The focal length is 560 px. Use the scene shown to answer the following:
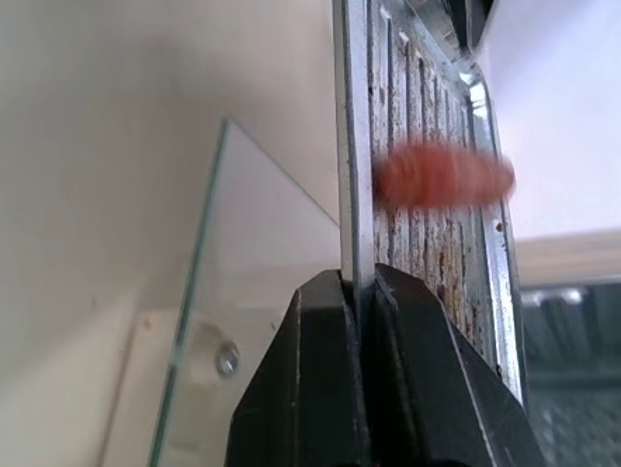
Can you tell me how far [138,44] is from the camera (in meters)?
0.207

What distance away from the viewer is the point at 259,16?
0.296m

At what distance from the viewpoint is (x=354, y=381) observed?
0.211ft

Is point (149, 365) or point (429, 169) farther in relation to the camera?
point (149, 365)

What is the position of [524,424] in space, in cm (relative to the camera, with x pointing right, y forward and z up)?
(2.5, 6.3, -2.2)

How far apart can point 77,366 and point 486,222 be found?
0.145m

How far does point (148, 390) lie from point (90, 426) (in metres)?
0.024

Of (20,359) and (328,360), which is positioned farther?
(20,359)

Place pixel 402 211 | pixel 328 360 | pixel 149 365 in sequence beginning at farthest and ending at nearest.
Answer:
pixel 149 365
pixel 402 211
pixel 328 360

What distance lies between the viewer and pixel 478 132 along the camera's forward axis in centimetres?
21.8

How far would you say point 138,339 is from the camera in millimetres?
184

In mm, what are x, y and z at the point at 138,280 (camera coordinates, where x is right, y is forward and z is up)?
(-58, 188, -16)

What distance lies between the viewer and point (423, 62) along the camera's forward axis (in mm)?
164

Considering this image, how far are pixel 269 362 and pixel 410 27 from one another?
0.118 m

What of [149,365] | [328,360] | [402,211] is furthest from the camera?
[149,365]

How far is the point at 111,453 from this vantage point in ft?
0.549

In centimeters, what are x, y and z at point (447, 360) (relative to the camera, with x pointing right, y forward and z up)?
(1.7, 6.7, -1.6)

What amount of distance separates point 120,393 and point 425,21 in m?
0.146

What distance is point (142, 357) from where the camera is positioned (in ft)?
0.603

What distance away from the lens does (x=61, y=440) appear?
0.506 ft

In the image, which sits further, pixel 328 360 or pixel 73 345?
pixel 73 345

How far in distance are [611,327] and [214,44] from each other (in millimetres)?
243

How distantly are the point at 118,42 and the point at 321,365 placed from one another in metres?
0.171
